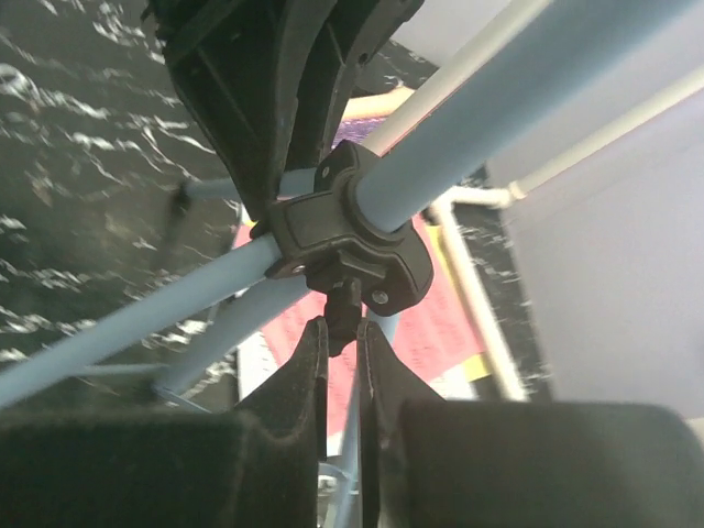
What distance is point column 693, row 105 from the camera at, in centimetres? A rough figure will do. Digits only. 62
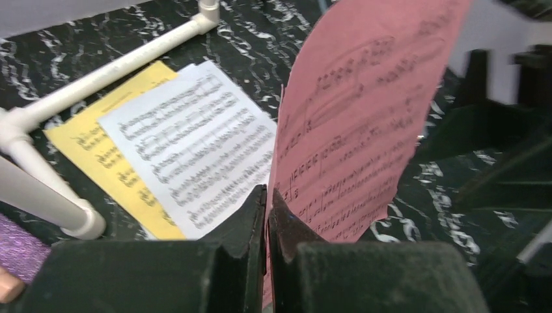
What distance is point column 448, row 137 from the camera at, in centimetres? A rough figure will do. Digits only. 29
